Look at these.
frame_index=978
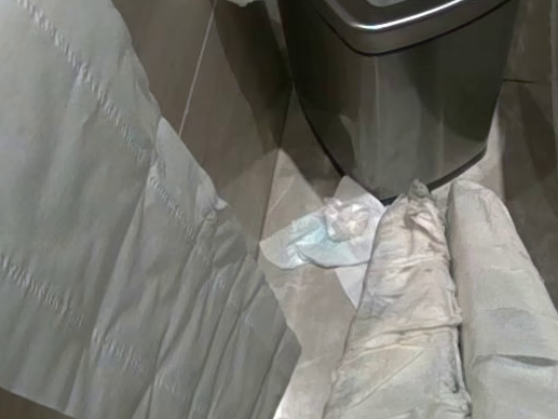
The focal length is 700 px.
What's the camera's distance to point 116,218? 218mm.
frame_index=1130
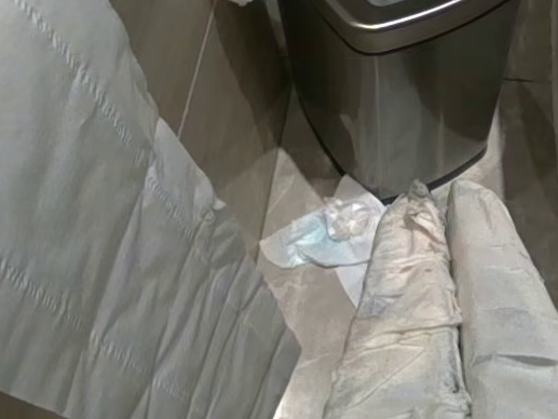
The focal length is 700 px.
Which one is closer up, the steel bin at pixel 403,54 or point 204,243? Point 204,243.
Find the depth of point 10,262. 168mm.
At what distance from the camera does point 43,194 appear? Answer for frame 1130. 178mm.
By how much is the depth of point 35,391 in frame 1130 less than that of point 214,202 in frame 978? 100mm.
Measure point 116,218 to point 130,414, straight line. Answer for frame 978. 75mm.
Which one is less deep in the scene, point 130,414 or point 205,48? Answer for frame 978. Point 130,414.
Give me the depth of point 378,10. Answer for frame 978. 539mm.
